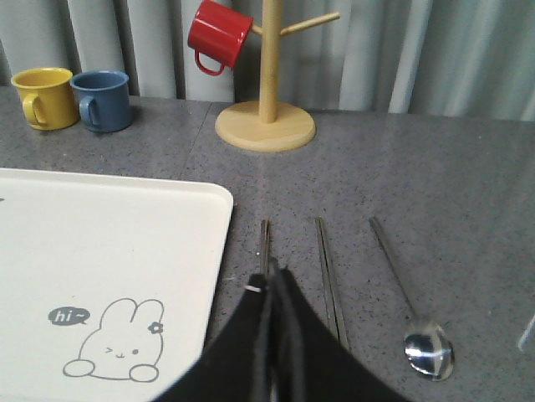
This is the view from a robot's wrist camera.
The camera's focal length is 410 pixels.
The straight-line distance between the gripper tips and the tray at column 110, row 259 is 30 cm.
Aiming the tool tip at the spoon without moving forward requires 12 cm right and 15 cm down.
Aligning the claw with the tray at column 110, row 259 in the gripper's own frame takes 15 cm left and 12 cm down.
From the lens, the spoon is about 32 cm away.
